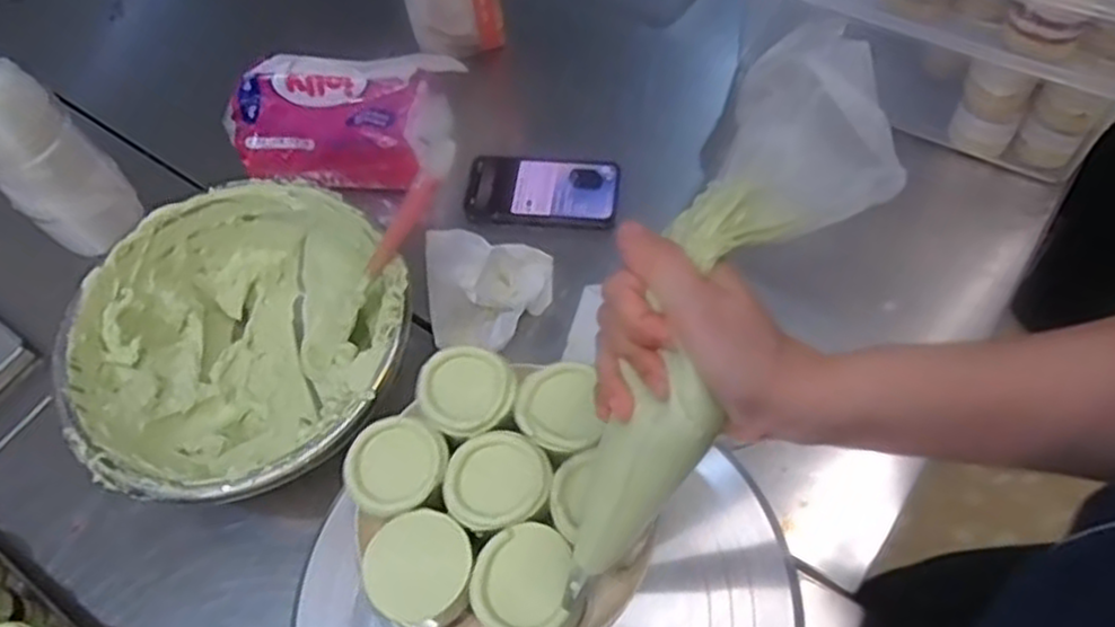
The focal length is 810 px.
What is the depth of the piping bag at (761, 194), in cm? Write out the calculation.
Edges: (883, 109), (567, 534)
Real span across the line of sight ≈ 25.0 cm
Span in the image = √((883 − 567)² + (534 − 109)²) = 530 px
Depth = focal length × real span / span in the image = 810 × 25.0 / 530 = 38.2 cm
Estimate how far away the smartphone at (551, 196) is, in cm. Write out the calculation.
Edges: (466, 187), (618, 196)
Real span across the line of sight ≈ 14.7 cm
Span in the image = √((618 − 466)² + (196 − 187)²) = 152 px
Depth = focal length × real span / span in the image = 810 × 14.7 / 152 = 78.3 cm
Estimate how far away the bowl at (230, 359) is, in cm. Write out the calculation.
Edges: (57, 335), (406, 335)
Real span across the line of sight ≈ 28.6 cm
Span in the image = 406 − 57 = 349 px
Depth = focal length × real span / span in the image = 810 × 28.6 / 349 = 66.4 cm
